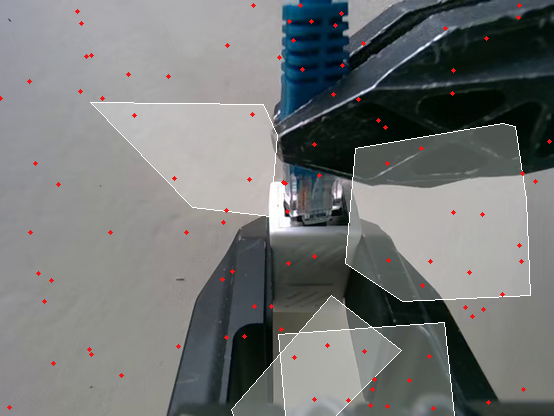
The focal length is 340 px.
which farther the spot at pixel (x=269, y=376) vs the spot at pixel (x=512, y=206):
The spot at pixel (x=512, y=206)
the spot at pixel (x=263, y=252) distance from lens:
7 centimeters
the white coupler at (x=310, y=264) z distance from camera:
8 centimeters
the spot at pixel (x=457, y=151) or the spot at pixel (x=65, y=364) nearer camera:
The spot at pixel (x=457, y=151)
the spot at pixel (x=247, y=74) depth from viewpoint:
13 centimeters
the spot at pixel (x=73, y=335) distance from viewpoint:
9 centimeters
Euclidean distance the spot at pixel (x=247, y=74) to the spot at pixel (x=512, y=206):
13 centimeters
